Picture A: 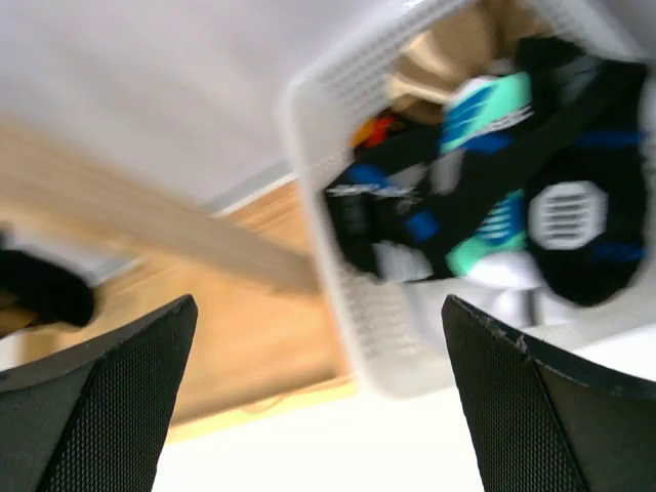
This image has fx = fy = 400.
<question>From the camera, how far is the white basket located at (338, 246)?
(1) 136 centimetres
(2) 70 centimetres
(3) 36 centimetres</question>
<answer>3</answer>
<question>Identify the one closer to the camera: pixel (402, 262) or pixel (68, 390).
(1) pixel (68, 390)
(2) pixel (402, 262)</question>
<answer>1</answer>
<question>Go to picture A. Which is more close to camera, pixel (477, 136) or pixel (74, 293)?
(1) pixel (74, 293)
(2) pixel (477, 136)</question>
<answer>2</answer>
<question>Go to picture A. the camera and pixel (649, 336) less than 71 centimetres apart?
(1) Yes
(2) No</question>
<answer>1</answer>
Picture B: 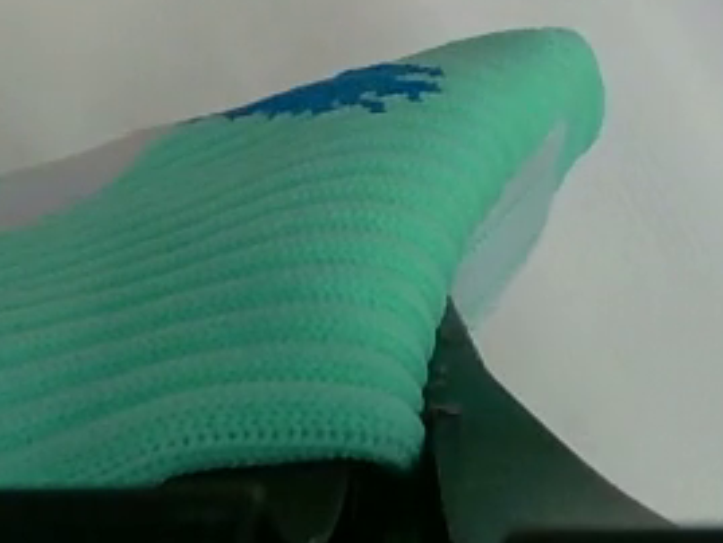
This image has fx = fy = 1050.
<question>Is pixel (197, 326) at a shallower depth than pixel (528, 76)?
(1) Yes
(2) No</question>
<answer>1</answer>
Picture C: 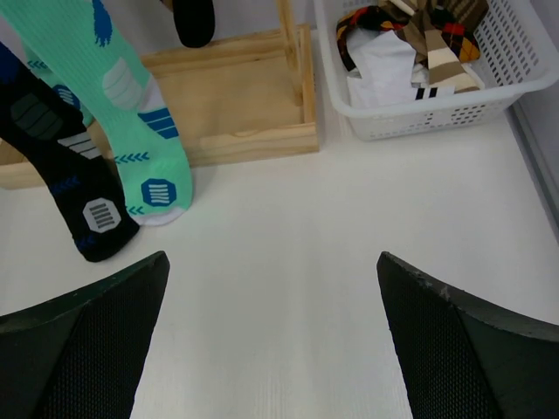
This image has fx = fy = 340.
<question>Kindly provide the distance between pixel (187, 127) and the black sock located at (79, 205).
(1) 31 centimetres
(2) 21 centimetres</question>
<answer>2</answer>
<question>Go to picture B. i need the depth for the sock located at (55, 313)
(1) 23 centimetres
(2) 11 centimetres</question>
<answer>2</answer>
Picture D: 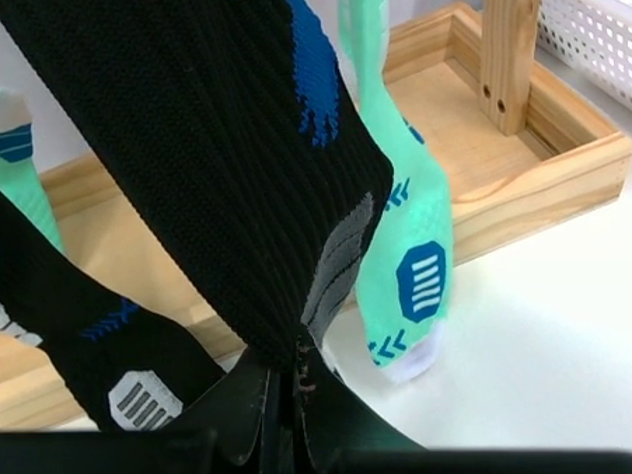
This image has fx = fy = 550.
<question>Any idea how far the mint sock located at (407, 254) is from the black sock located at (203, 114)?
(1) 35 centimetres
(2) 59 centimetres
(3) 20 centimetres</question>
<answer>3</answer>
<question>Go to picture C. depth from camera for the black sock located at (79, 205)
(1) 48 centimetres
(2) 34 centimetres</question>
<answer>1</answer>
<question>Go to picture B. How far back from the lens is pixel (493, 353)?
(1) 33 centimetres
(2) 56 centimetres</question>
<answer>1</answer>
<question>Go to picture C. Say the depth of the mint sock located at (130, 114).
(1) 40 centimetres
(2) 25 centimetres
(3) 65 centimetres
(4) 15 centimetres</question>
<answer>1</answer>
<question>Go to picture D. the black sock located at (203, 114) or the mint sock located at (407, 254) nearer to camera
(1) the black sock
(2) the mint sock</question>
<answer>1</answer>
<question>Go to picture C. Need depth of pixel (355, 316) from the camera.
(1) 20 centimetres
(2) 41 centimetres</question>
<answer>2</answer>
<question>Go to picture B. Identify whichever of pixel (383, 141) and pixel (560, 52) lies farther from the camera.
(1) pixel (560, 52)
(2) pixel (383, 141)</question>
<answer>1</answer>
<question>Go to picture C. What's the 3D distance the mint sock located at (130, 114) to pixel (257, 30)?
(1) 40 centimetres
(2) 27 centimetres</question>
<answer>1</answer>
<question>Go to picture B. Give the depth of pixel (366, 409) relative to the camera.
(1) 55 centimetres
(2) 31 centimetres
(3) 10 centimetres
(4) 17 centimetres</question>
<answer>3</answer>
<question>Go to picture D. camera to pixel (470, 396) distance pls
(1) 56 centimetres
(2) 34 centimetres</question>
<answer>2</answer>
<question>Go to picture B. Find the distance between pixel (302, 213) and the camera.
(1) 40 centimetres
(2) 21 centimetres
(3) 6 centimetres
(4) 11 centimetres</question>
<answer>4</answer>
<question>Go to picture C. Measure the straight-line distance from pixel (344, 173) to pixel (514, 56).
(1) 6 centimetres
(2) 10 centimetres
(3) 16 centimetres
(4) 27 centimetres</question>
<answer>4</answer>
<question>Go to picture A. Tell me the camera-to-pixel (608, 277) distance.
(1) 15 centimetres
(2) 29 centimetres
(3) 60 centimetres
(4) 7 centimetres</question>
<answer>2</answer>
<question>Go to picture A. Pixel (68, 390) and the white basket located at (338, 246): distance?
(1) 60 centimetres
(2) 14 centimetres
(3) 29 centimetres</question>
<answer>3</answer>
